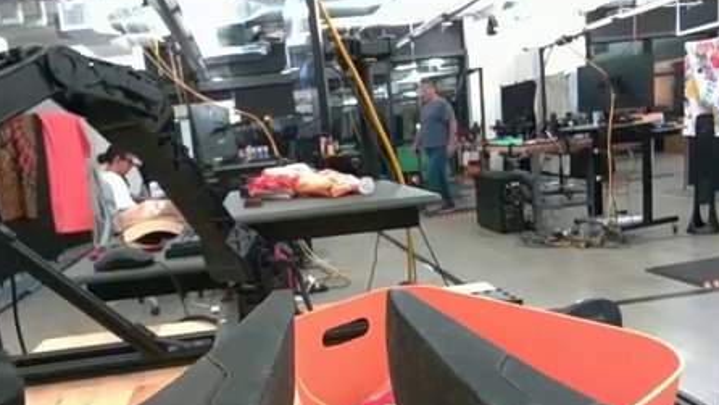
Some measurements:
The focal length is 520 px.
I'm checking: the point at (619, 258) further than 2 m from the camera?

yes

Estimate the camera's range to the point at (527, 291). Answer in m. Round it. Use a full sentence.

The camera sees the point at (527, 291) at a depth of 3.3 m.

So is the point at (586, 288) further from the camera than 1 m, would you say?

yes

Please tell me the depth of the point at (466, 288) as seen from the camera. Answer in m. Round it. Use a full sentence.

Looking through the camera, the point at (466, 288) is about 0.9 m away.

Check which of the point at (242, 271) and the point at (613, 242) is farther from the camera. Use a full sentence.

Of the point at (242, 271) and the point at (613, 242), the more distant from the viewpoint is the point at (613, 242).

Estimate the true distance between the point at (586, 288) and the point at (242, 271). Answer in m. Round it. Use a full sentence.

The point at (586, 288) and the point at (242, 271) are 3.1 m apart.

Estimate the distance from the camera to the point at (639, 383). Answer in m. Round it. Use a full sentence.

The z-distance from the camera to the point at (639, 383) is 0.4 m.

